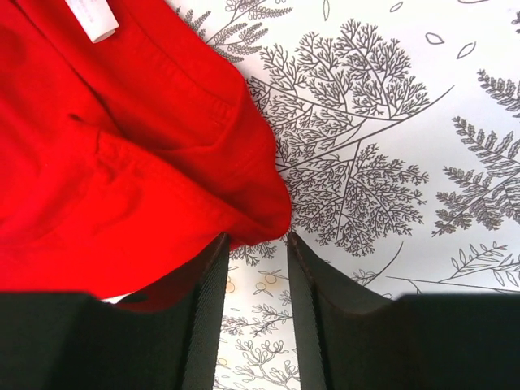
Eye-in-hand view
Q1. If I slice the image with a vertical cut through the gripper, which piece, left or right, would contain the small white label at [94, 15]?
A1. Left

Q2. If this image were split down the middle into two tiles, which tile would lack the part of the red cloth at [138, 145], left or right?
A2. Right

